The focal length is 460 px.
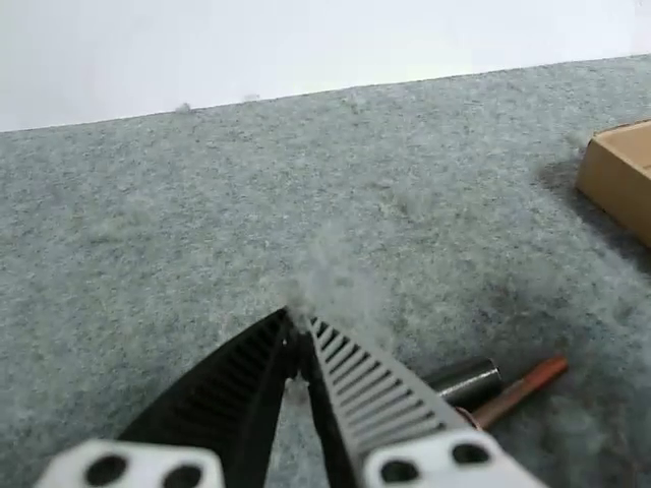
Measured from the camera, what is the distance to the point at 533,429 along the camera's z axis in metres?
0.198

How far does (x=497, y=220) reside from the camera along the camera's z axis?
0.298m

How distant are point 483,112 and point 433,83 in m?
0.068

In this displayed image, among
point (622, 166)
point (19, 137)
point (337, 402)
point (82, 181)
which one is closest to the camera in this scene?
point (337, 402)

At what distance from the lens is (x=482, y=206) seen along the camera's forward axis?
12.15 inches

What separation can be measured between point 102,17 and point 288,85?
159mm

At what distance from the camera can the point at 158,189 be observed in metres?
0.332

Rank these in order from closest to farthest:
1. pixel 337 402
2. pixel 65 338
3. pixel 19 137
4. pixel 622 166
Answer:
pixel 337 402 < pixel 65 338 < pixel 622 166 < pixel 19 137

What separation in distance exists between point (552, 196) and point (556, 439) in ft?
0.577

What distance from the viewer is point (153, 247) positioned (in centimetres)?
28.8

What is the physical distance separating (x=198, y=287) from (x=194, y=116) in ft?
0.684

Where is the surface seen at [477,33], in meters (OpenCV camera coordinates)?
(0.143, -0.201, 0.435)

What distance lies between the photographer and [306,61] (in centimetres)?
41.8

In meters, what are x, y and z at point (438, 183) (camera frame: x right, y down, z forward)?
(0.081, -0.044, 0.329)

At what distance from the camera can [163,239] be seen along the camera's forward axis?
293 millimetres

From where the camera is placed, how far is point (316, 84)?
1.425ft

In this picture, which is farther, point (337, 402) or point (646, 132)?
point (646, 132)

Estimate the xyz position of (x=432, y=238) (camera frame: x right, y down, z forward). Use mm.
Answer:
(67, -4, 287)

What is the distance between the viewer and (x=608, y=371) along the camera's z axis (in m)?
0.217

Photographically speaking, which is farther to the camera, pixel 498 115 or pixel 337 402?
pixel 498 115

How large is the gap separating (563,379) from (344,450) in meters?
0.174

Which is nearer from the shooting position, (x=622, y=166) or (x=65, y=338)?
(x=65, y=338)

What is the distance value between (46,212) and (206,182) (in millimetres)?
109
